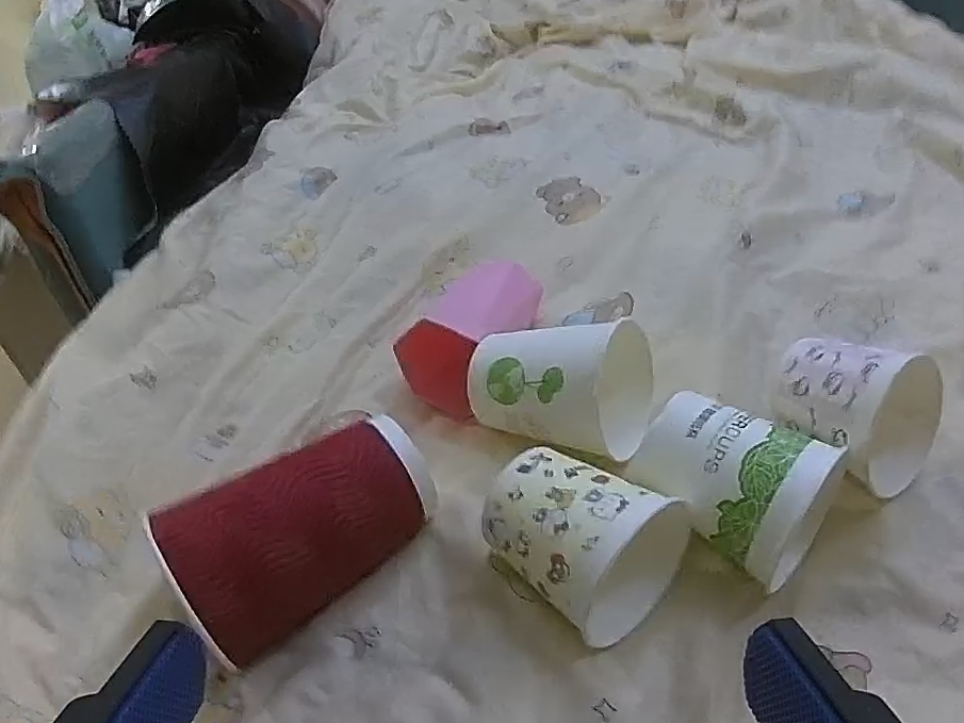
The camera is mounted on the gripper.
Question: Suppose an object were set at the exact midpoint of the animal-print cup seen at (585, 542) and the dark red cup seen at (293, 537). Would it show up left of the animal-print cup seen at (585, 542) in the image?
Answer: yes

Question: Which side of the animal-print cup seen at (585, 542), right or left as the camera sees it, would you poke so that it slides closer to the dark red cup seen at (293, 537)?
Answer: right

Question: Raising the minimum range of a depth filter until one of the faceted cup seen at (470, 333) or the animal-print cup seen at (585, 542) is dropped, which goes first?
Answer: the animal-print cup

